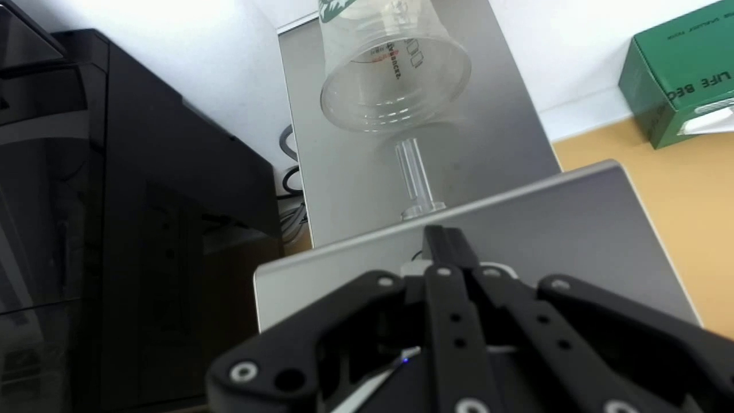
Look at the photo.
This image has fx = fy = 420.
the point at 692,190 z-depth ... 57.5 centimeters
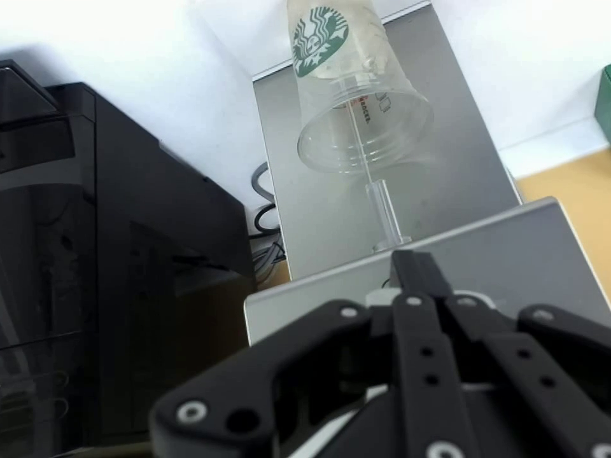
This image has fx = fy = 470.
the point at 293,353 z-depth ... 10.3 centimeters
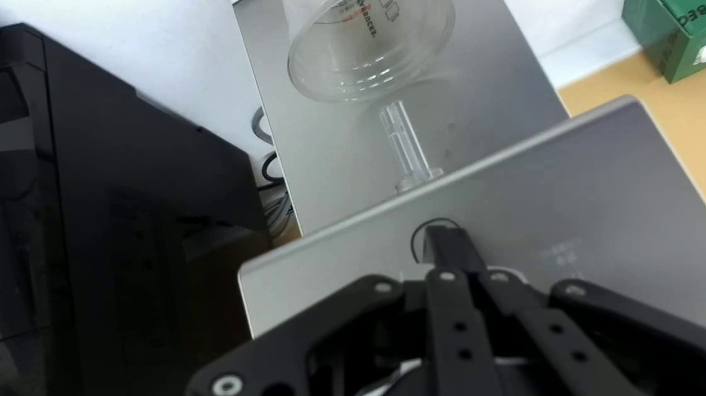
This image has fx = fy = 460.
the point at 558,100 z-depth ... 26.8 centimeters
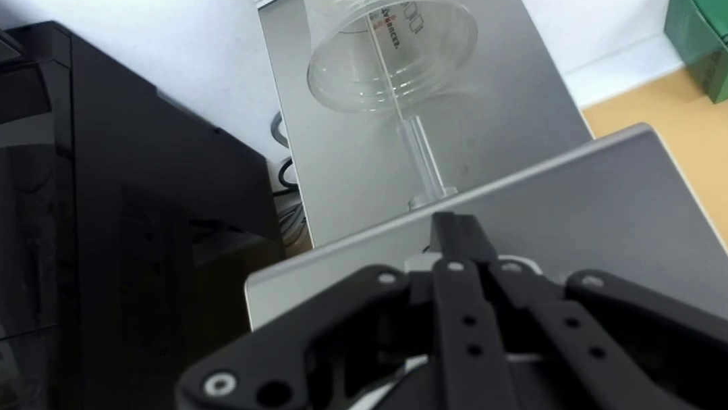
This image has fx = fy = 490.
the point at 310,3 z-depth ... 27.5 centimeters
